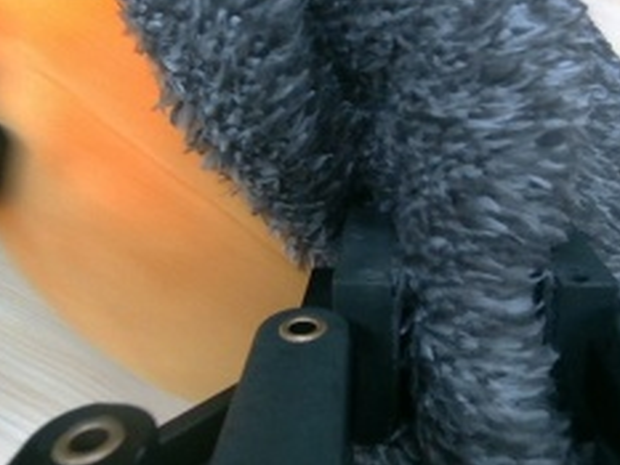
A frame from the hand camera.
point column 501, row 91 distance to camera:
2.8 inches
closer to viewer point column 294, row 110 vs point column 613, row 17:
Point column 294, row 110
estimated depth of point column 158, row 354:
4.6 inches
nearer item, point column 3, row 221 vs point column 256, row 123:
Point column 256, row 123
depth at point column 480, row 168:
2.9 inches
